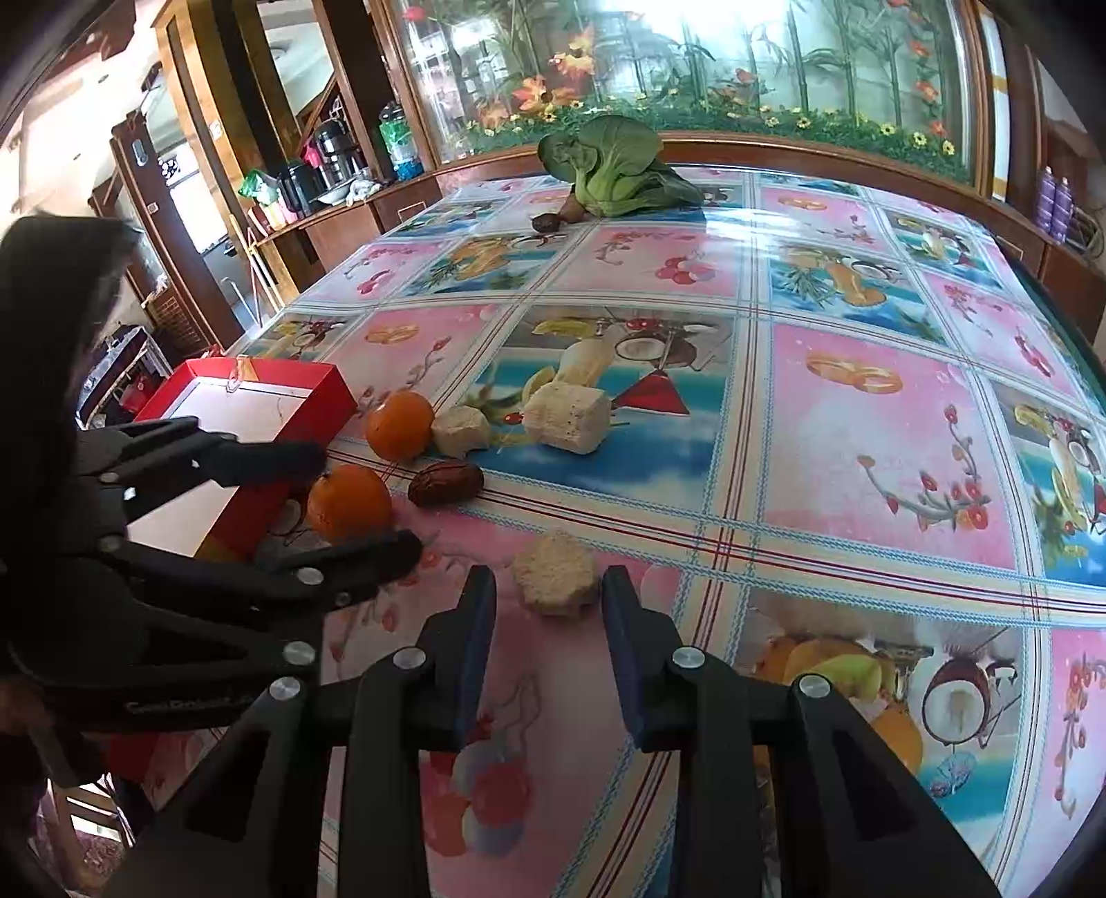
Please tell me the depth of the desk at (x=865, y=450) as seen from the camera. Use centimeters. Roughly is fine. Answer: 14 cm
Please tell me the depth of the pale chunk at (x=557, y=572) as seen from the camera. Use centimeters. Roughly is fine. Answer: 12 cm
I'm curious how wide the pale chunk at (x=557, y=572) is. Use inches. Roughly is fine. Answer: 1 in
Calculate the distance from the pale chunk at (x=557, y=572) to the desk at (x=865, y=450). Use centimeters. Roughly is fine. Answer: 13 cm
